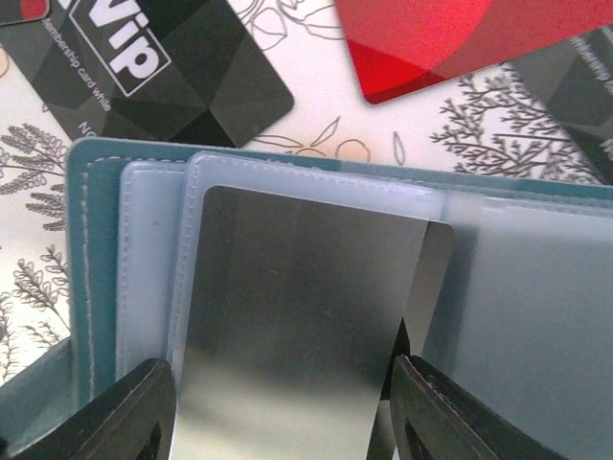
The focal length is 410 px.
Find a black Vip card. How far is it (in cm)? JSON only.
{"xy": [149, 71], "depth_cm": 10.4}
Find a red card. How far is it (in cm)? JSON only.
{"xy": [420, 42], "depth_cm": 9.7}
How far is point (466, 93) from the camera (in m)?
0.099
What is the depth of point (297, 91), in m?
0.102
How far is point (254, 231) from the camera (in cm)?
8.6
